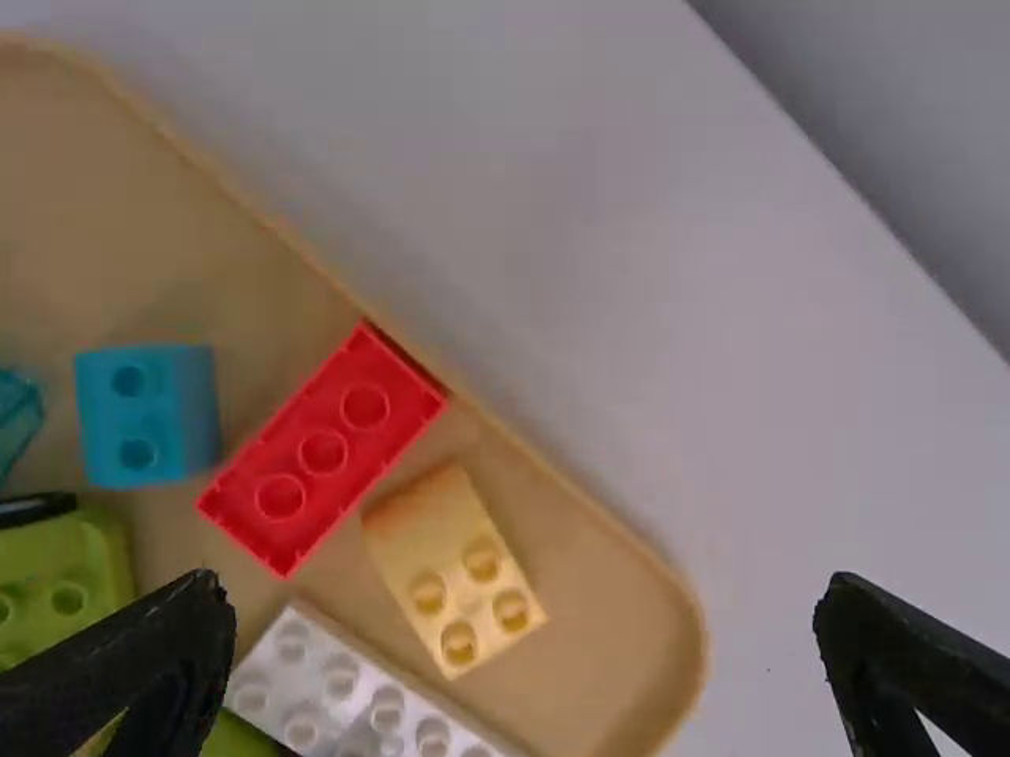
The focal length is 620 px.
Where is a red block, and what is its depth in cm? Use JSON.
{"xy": [324, 450], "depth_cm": 16.8}
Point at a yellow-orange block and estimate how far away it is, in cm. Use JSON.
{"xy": [455, 573], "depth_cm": 17.2}
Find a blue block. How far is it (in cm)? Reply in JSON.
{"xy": [147, 413], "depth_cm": 14.5}
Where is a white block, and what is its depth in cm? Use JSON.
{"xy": [355, 694], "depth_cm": 17.3}
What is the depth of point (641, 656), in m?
0.20
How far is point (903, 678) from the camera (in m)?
0.07
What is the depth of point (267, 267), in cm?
17.1
